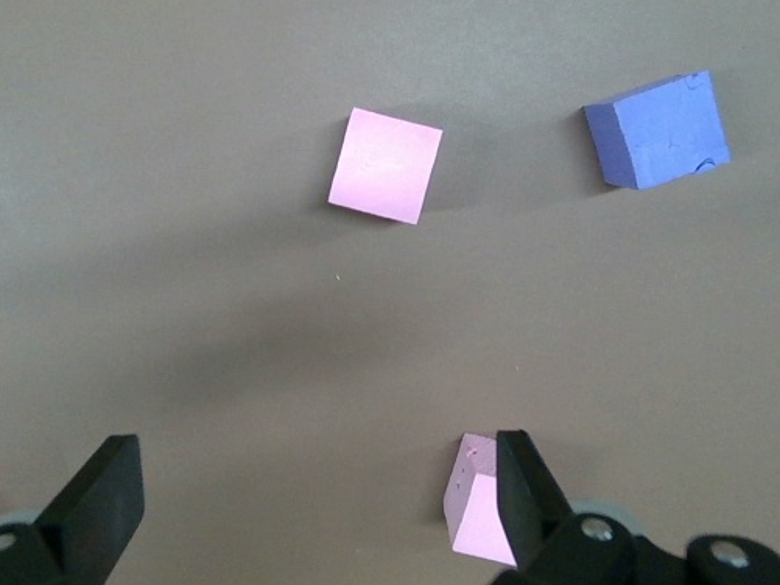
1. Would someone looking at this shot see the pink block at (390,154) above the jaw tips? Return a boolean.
True
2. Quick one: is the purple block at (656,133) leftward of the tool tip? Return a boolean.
False
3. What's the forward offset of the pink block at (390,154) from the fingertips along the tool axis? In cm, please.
22.7
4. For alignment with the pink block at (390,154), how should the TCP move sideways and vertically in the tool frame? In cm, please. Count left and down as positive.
(-3.2, -7.5)
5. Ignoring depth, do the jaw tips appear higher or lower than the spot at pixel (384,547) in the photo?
Higher
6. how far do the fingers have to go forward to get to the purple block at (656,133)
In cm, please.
22.0
